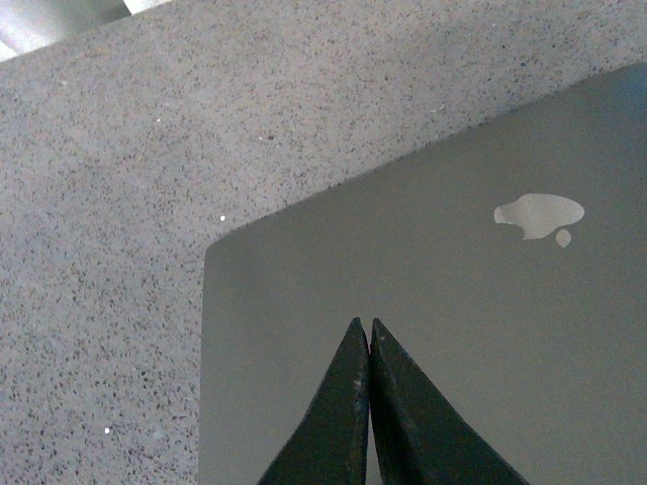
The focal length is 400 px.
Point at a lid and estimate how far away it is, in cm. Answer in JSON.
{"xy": [445, 333], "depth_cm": 21.4}
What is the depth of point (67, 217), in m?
0.272
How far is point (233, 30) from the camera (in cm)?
31.1
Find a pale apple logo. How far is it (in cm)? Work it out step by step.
Position in the image: (538, 215)
Endpoints: (495, 209), (575, 224)
Apparent size = √((575 − 495)² + (224 − 209)²) = 81 px
True size ≈ 4.4 cm
Distance from the camera = focal length × true size ÷ apparent size = 400 × 4.4 ÷ 81 = 21.7 cm
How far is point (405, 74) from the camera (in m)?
0.283
